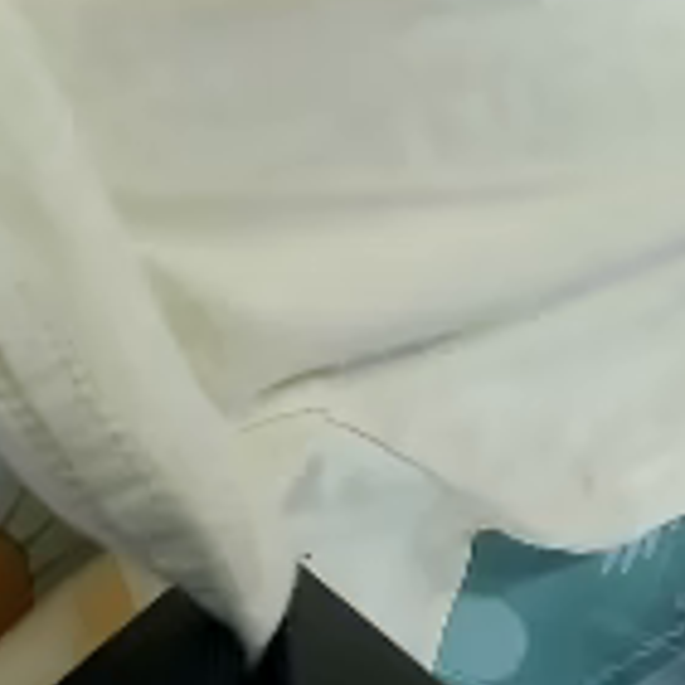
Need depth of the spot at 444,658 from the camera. About 35.5 centimetres
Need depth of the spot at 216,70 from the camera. About 20.1 centimetres
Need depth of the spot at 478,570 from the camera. About 35.4 centimetres
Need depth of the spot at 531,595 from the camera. About 39.3 centimetres
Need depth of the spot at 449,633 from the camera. About 35.2 centimetres
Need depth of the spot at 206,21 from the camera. About 19.6 centimetres
